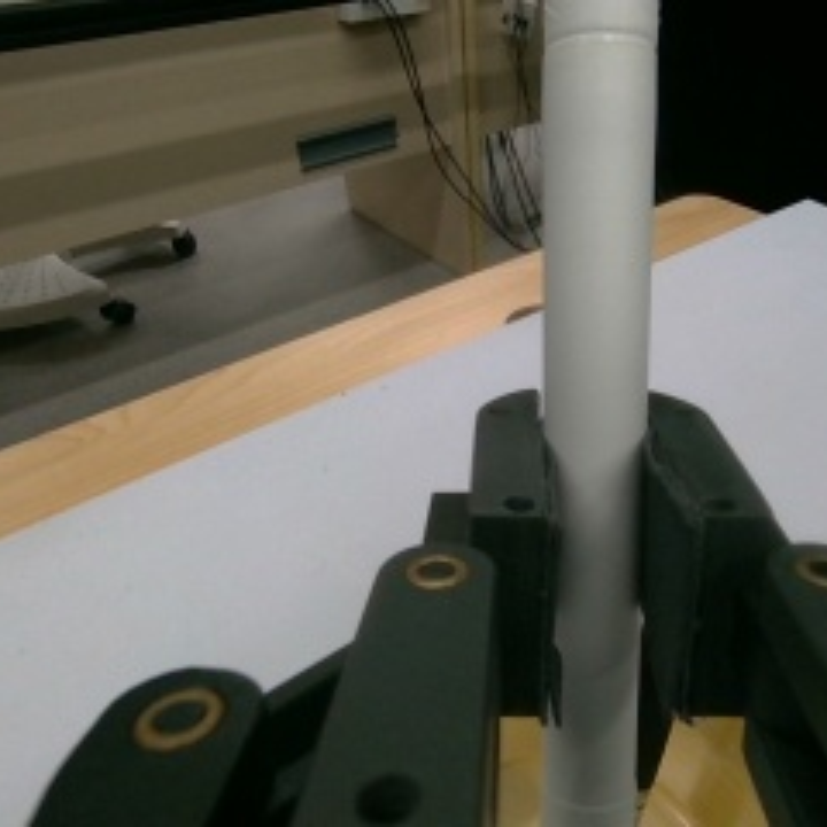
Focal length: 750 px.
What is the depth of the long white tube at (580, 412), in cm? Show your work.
Real size: about 1.2 cm
Edges: (544, 411), (647, 414)
Size in the image = sqrt((647 - 544)^2 + (414 - 411)^2) = 103 px
Depth = focal length * real size / size in the image = 750 * 1.2 / 103 = 8.7 cm
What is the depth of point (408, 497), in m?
0.32
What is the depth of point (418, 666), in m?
0.06
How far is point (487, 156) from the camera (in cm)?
167.2
